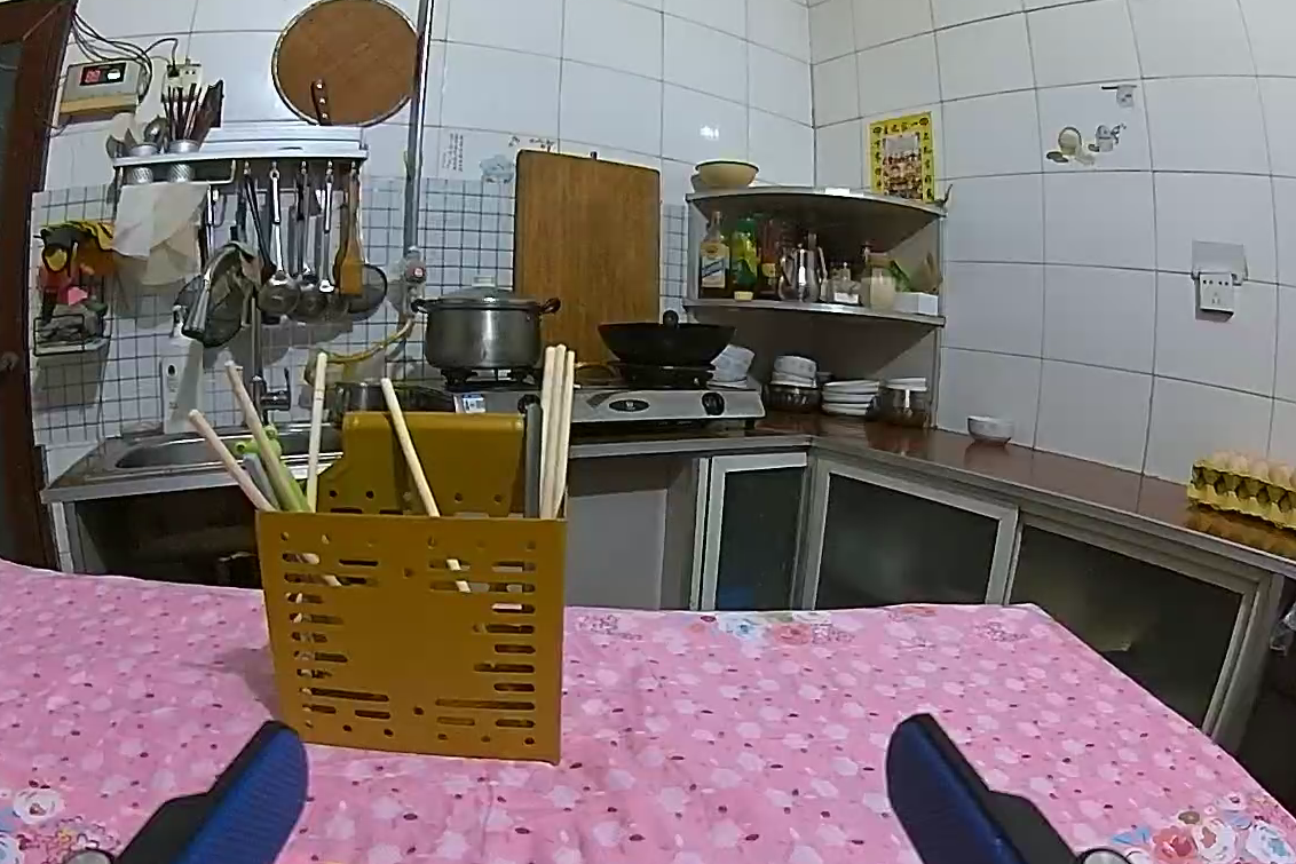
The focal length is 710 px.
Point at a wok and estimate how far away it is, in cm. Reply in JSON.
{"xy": [666, 342], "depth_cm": 152.3}
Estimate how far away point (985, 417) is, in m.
1.615
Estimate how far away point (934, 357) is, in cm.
179.5
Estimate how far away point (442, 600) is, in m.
0.326
